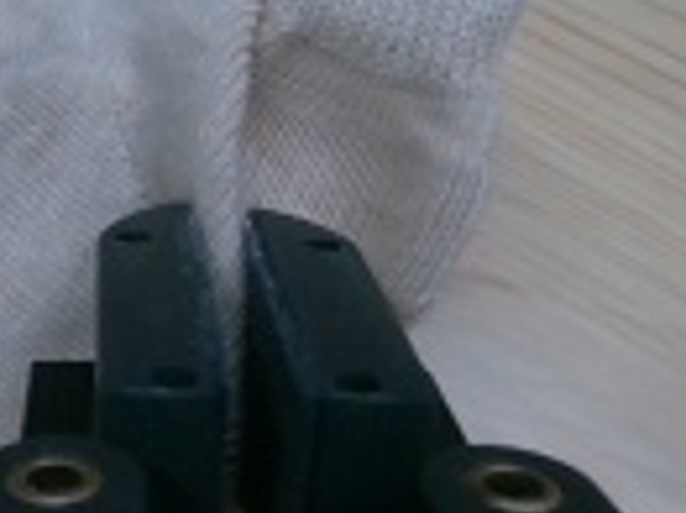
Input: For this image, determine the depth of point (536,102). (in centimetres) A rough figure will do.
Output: ~15 centimetres
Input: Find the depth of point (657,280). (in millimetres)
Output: ~145 millimetres
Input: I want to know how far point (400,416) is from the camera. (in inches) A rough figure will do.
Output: ~3 inches
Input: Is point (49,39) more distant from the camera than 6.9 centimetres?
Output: Yes
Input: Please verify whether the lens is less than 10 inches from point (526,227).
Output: Yes
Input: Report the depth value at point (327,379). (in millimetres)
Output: ~77 millimetres
